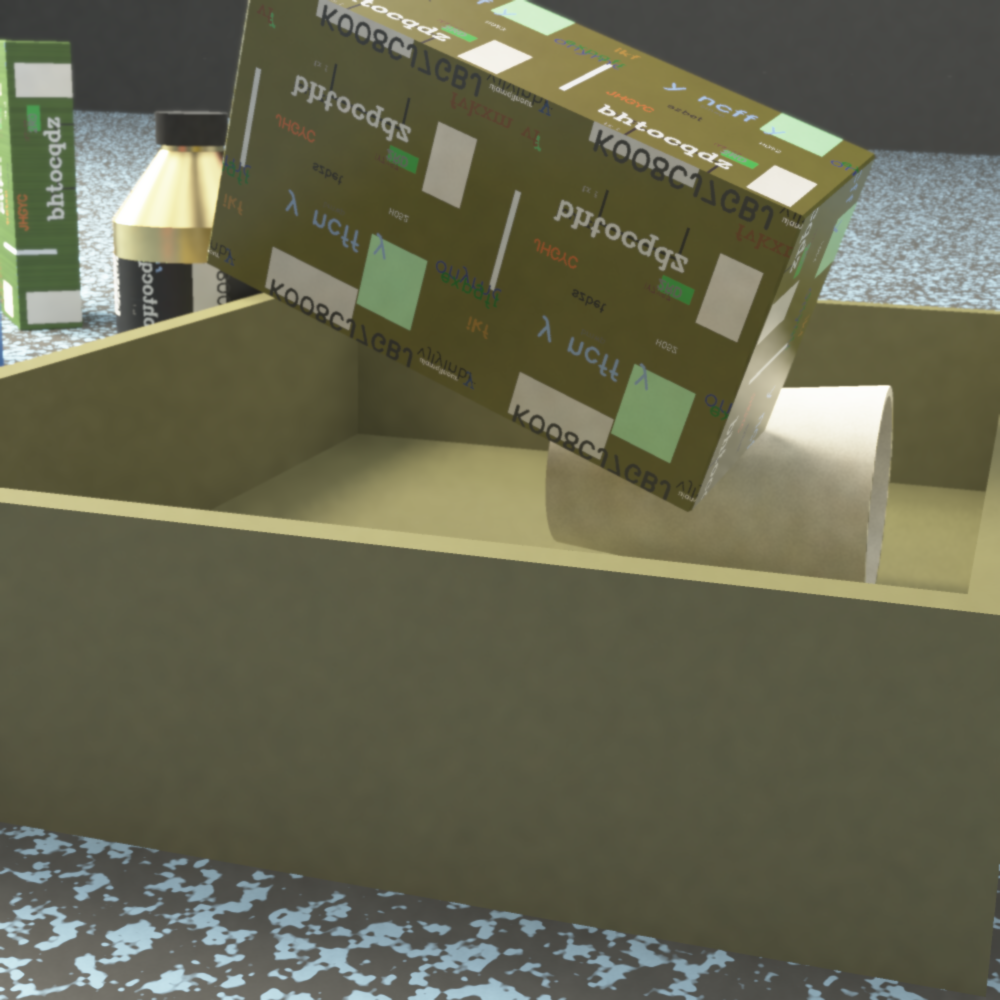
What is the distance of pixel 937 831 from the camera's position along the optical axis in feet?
1.018

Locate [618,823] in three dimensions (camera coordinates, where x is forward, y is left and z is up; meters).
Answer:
(0.330, -0.023, -0.064)

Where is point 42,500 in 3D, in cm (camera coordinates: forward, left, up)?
(35.9, 9.8, 0.0)

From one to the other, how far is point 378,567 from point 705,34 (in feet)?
11.290

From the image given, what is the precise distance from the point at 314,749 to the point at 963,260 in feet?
4.195

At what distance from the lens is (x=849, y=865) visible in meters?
0.317

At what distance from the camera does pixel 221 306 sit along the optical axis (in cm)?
63.8

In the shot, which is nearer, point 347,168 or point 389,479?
point 347,168

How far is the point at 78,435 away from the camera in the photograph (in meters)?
0.534

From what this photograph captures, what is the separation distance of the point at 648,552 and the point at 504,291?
112 millimetres

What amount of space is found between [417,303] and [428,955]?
209 millimetres

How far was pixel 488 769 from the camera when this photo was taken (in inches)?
13.24

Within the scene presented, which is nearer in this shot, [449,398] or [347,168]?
[347,168]

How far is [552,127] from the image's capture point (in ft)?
1.419

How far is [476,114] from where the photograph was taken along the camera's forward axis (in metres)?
0.441

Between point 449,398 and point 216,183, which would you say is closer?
point 216,183

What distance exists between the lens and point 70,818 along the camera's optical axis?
0.372 metres
